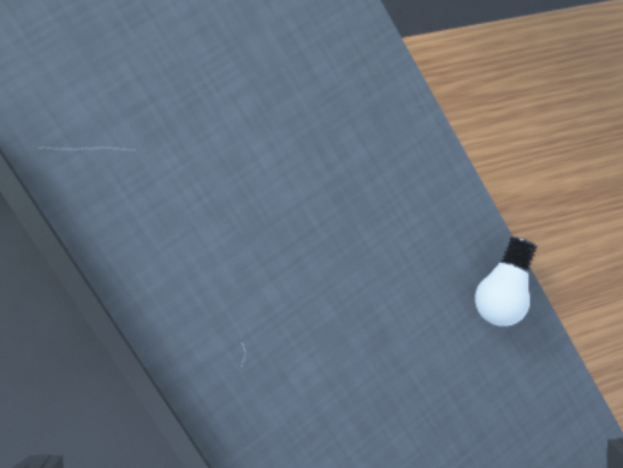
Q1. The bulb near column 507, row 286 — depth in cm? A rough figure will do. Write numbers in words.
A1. Twenty-eight centimetres

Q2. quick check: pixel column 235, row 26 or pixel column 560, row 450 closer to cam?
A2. Pixel column 235, row 26

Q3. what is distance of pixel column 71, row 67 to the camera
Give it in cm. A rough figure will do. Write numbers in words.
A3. Twenty-four centimetres

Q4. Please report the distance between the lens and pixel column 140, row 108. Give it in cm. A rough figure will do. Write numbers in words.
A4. Twenty-five centimetres

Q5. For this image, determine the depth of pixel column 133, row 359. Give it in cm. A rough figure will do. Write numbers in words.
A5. Twenty-four centimetres

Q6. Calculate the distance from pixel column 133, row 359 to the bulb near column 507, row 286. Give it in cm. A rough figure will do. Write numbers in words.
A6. Fifteen centimetres

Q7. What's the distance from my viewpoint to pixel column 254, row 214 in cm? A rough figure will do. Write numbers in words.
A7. Twenty-six centimetres

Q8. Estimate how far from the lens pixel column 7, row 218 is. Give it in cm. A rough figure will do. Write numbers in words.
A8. Twenty-four centimetres

